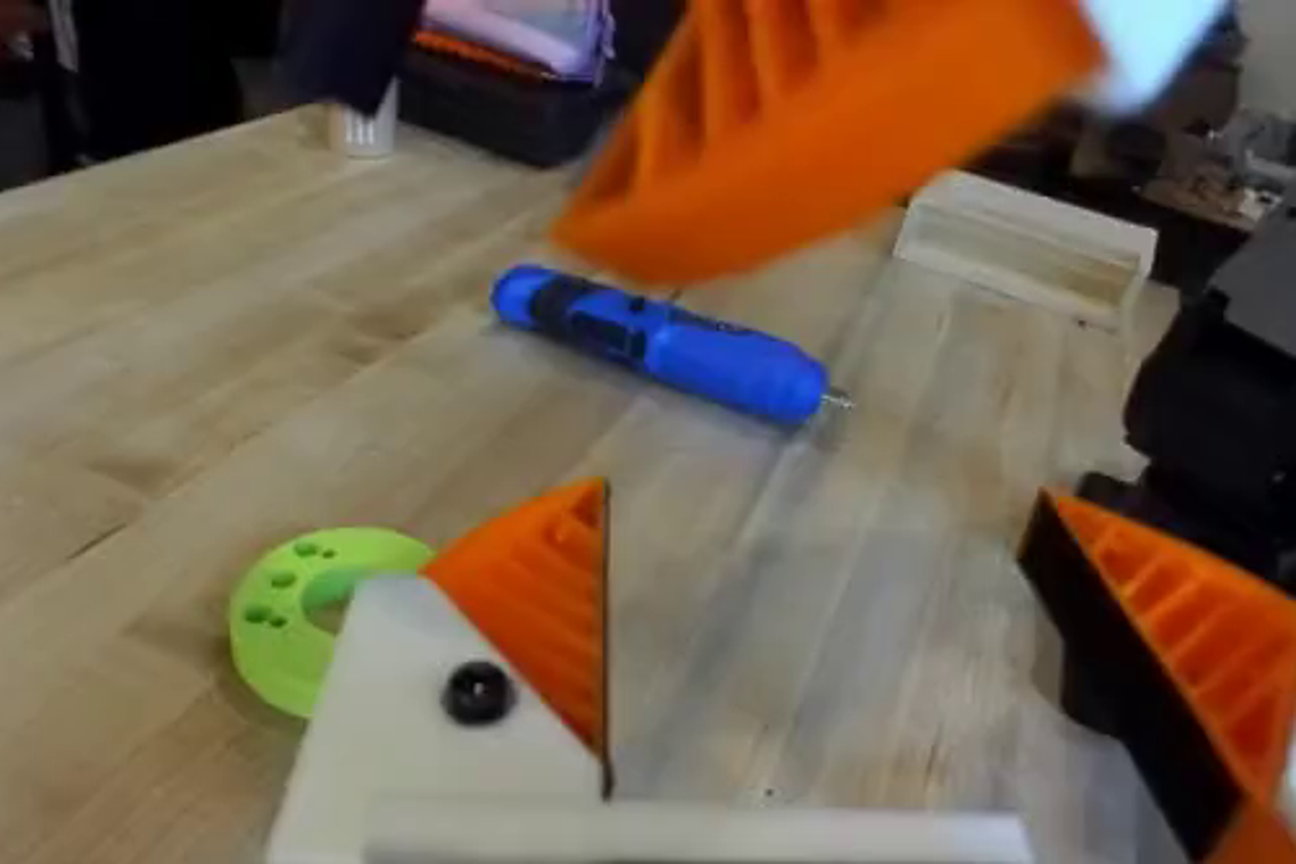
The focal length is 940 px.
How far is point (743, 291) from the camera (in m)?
0.690
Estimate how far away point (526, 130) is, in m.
0.810
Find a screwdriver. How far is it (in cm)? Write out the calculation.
Position in the image: (720, 360)
Opposite edges: (494, 285), (850, 404)
Span in pixels = sqrt((850 - 494)^2 + (404 - 285)^2) = 375 px
Physical span ≈ 23.0 cm
Depth = focal length * physical span / span in pixels = 940 * 23.0 / 375 = 57.7 cm
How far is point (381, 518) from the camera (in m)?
0.429
